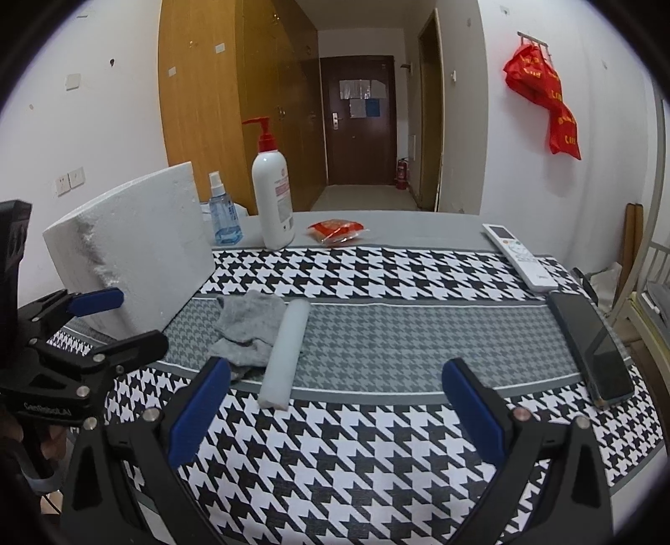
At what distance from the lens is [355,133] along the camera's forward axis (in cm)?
321.4

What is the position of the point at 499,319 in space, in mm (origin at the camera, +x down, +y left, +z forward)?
(35, -172, 228)

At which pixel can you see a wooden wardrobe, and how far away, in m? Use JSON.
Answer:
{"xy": [201, 84], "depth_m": 0.974}

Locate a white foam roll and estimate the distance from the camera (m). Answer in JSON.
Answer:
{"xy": [287, 354], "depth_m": 0.197}

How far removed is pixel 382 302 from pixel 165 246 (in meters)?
0.248

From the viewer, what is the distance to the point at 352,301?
0.889ft

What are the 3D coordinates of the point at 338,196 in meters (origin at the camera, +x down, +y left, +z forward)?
(-1.145, -0.035, 3.179)

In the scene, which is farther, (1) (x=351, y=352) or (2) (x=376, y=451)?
(1) (x=351, y=352)

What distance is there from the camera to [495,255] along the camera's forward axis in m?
0.334

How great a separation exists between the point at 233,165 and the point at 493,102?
1424 mm

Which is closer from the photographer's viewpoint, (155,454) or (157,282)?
(155,454)

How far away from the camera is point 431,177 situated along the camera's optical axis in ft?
7.987

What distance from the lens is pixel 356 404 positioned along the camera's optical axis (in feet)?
0.565

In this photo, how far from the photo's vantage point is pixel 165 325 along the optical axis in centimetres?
24.4

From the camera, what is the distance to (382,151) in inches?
130.77

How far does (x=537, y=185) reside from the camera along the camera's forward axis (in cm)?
97.7

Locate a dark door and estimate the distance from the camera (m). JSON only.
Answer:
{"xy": [358, 122], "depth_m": 3.111}

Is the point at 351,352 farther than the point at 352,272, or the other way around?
the point at 352,272

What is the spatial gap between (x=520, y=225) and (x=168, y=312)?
1.550 m

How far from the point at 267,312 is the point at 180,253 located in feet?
0.447
